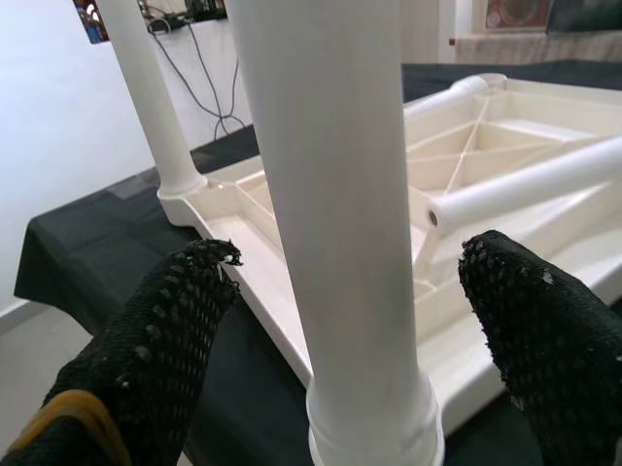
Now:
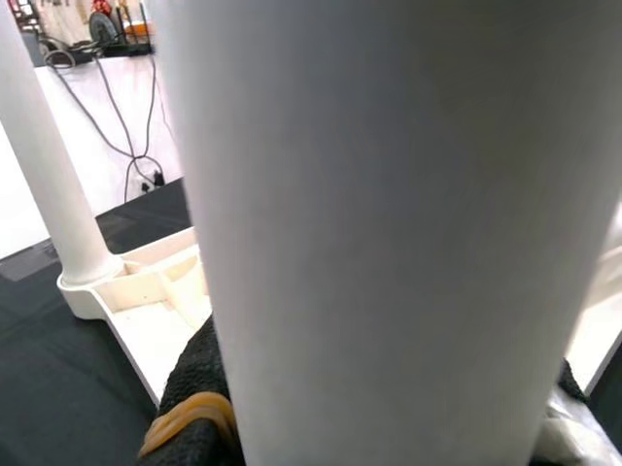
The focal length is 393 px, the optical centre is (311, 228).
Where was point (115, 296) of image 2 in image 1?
[201, 206]
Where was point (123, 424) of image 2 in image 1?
hidden
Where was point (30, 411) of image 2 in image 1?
[139, 281]
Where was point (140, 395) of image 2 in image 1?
hidden
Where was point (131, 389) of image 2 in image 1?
hidden
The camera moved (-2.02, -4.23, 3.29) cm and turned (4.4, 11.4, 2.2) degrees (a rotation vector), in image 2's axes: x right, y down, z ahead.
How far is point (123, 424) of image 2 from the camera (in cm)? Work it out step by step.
In image 1: hidden, so can't triangulate
Estimated depth ≈ 23.4 cm
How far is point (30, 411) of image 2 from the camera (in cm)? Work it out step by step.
In image 1: (139, 281)
Lens distortion: small
Without the rotation = (139, 281) rotated by (-4.4, -11.4, -2.2) degrees = (35, 330)
Parallax in y = 330 − 411 = -81 px
Pixels from centre = 330 − 228 = 102 px
Depth = (focal length × move down − pixels from centre × move ahead) ÷ parallax = (393 × (-4.23) − 102 × 3.29) ÷ (-81) = (-1662.39 − 335.58) ÷ (-81) = -1997.97 ÷ (-81) = 24.7 cm
